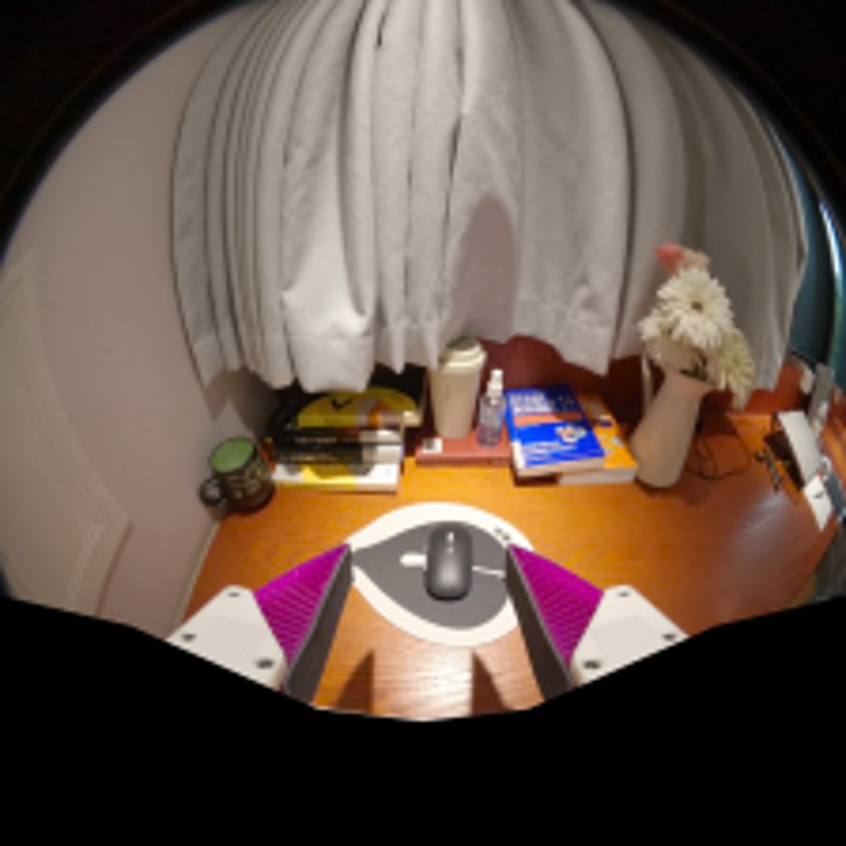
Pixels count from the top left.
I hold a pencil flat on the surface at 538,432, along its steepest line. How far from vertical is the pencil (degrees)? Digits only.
83
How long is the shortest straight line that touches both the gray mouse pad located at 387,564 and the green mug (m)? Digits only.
0.17
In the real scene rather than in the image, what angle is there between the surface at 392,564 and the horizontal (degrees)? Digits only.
0
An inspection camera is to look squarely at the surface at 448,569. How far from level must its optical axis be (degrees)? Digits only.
86
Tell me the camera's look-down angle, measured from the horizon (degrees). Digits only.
38
